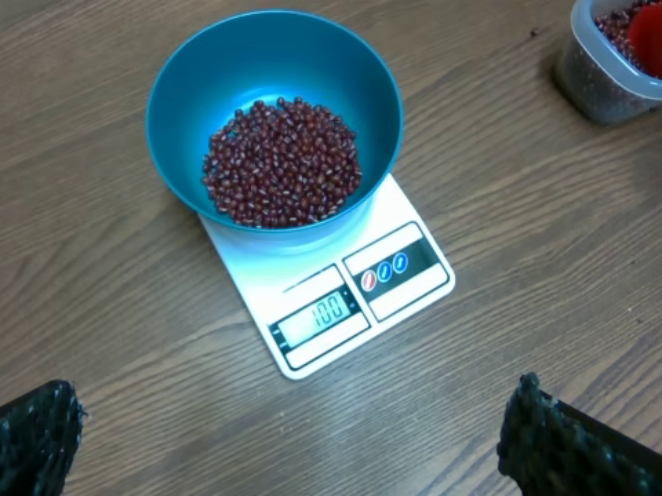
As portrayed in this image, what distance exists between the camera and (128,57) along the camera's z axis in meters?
0.418

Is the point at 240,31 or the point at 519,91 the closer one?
the point at 240,31

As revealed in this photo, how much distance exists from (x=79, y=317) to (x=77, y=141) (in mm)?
161

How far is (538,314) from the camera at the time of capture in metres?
0.367

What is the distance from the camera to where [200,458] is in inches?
12.35

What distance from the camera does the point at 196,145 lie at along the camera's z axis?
0.336 metres

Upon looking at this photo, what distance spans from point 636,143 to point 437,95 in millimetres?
184

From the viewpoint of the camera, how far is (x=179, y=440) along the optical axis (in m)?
0.316

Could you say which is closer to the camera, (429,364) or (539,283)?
(429,364)

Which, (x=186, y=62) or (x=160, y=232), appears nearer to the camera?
(x=186, y=62)

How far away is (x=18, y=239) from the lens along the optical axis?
1.160 feet

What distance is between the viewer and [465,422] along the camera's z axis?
33.7cm

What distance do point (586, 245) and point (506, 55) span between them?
19.9cm

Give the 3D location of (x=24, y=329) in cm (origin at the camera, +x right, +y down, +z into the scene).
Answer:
(-24.0, 6.4, 33.1)

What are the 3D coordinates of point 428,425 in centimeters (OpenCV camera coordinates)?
(7.1, 13.0, 33.4)

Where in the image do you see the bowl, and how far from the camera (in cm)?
(186,112), 32.3 cm

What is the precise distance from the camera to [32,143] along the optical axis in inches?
15.05

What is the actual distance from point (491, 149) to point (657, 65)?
0.151m
